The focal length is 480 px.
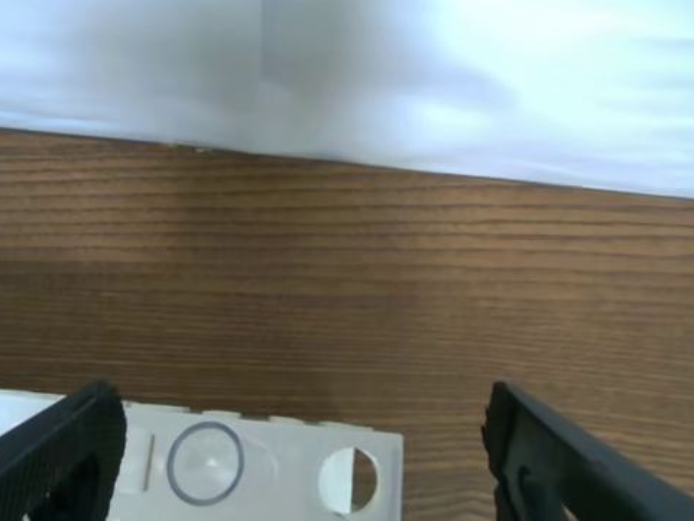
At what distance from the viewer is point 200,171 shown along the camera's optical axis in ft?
0.830

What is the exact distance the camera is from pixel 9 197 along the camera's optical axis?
22.9cm

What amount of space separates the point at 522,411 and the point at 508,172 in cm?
21.9

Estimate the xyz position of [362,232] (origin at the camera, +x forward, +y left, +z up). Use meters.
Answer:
(0.260, -0.008, 0.015)

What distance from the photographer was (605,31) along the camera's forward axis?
7.29 inches

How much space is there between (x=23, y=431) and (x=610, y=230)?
303 mm

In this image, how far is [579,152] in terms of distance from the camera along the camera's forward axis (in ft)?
0.861

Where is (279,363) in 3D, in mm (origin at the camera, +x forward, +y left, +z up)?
(230, 33, -51)

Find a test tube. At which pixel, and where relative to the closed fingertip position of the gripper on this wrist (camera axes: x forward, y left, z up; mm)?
[204,459], offset (33, 32, -26)

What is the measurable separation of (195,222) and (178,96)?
0.063m

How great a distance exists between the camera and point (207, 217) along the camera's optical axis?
0.246 metres

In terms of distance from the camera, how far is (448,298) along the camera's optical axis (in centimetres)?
25.7

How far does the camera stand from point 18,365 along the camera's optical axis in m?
0.206

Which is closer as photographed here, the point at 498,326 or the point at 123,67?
the point at 123,67

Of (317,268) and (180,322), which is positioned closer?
(180,322)

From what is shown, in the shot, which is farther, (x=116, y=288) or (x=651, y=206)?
(x=651, y=206)

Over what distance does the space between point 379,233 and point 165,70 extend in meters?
0.133

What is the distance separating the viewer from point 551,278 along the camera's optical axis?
273 mm
